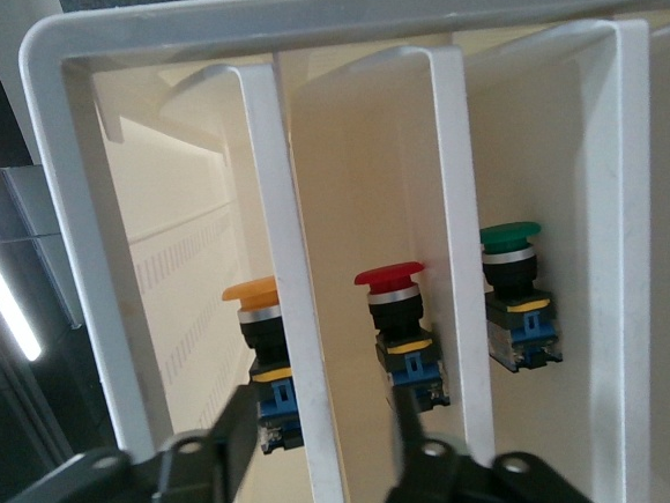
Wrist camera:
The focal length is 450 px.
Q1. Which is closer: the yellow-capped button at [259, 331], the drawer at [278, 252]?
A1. The drawer

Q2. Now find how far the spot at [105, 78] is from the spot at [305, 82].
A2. 3.0 inches

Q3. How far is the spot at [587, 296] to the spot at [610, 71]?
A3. 3.9 inches

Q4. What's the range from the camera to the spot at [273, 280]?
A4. 7.9 inches

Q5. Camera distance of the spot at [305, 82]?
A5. 7.6 inches

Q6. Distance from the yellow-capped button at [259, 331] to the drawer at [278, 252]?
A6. 2.2 inches

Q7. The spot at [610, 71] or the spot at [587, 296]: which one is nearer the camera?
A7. The spot at [610, 71]

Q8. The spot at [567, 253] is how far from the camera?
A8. 8.6 inches

